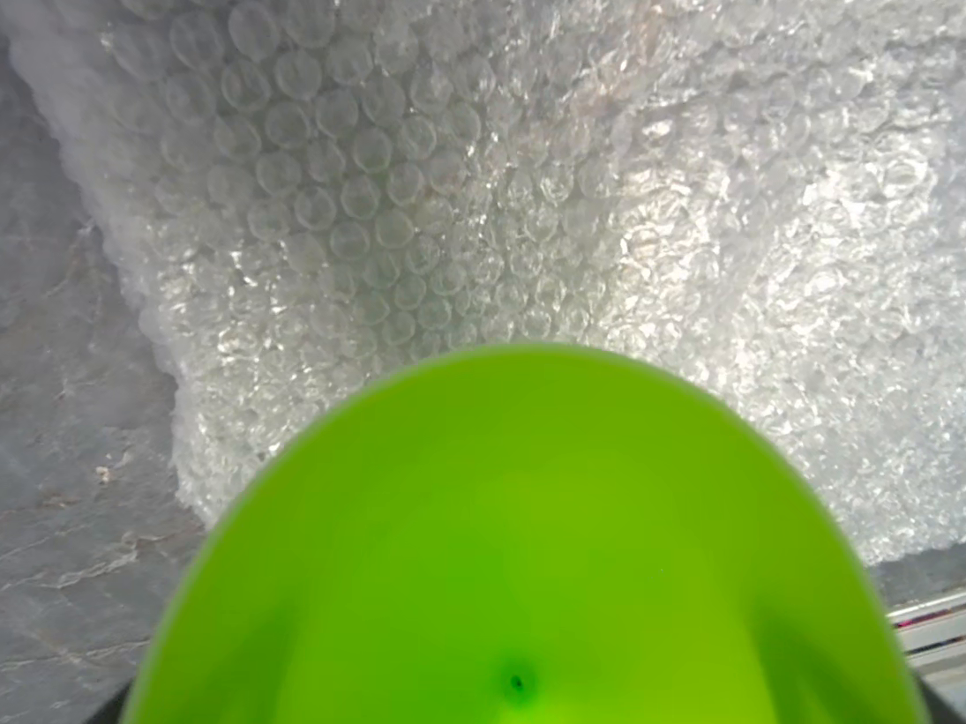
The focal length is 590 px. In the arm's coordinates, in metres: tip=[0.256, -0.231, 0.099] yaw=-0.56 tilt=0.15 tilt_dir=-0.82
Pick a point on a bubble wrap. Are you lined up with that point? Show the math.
Bubble wrap: pixel (823, 83)
Going straight down, the gripper lands at: (464, 318)
Gap right in the picture ≈ 0.091 m
Gap up in the picture ≈ 0.058 m
Picture right, in the arm's axes = (cos(yaw), sin(yaw)) = (cos(-0.56), sin(-0.56)) = (0.847, -0.531)
Picture up, in the arm's axes = (-sin(yaw), cos(yaw)) = (0.531, 0.847)
Move = gap right · picture right + gap up · picture up = 0.091 · (0.847, -0.531) + 0.058 · (0.531, 0.847) = (0.108, 0.001) m
Target = tip + move = (0.256, -0.231) + (0.108, 0.001) = (0.364, -0.230) m
Length of the move = √(0.108² + 0.001²) = 0.108 m
Lined up (within 0.02 m)? 0.108 ≥ 0.02, so no
